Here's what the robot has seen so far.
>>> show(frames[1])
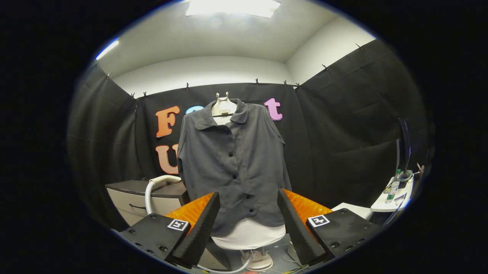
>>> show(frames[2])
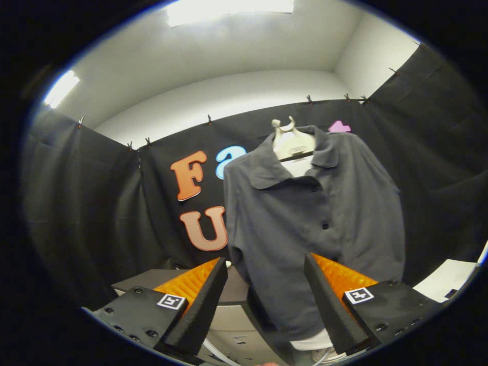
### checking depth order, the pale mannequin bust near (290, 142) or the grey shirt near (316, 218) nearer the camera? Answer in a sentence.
The grey shirt is closest.

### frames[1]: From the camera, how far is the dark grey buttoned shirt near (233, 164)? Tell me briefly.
Maybe 47.0 cm.

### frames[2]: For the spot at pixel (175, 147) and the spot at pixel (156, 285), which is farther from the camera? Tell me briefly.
Probably the spot at pixel (175, 147).

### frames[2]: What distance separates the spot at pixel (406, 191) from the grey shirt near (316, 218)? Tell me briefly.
Roughly 108.0 cm.

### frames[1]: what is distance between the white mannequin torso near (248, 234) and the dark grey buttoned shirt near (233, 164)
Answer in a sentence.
The distance is about 37.3 cm.

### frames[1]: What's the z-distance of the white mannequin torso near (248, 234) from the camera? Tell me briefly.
About 38.7 cm.

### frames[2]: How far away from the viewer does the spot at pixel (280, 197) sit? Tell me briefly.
38.0 cm from the camera.

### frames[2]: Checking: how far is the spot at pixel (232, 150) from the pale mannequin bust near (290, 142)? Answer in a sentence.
I'd say 78.8 cm.

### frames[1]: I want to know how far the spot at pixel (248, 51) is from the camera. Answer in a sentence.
The spot at pixel (248, 51) sits about 168.4 cm away.

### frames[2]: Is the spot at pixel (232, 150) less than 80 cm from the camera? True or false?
False.

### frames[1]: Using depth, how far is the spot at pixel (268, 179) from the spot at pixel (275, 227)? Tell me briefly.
roughly 26.4 cm

